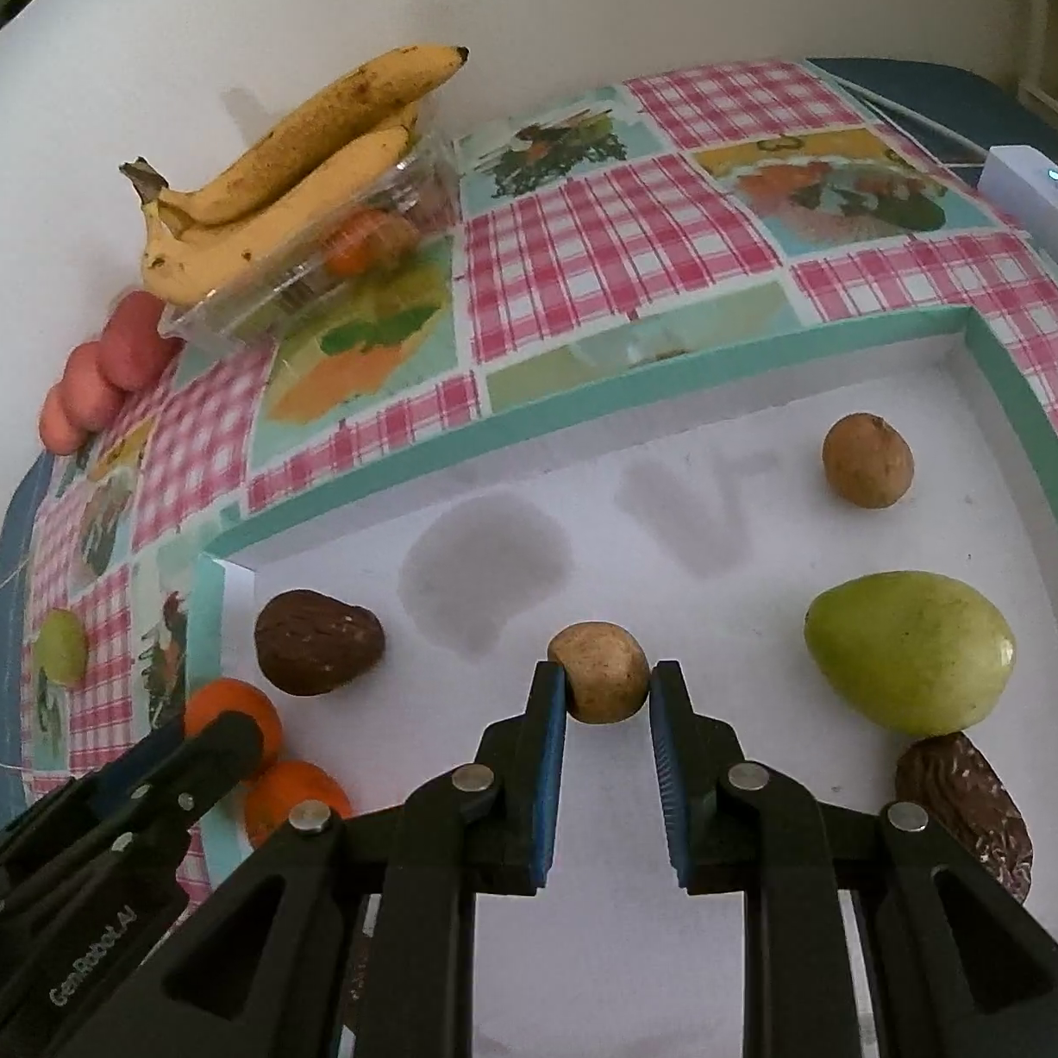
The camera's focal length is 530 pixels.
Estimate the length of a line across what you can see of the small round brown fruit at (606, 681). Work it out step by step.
True size: about 2.5 cm
Endpoints: (583, 622), (622, 721)
Size in the image = sqrt((622 - 583)^2 + (721 - 622)^2) = 106 px
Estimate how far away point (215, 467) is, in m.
0.212
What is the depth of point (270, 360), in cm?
23.3
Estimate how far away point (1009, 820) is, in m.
0.082
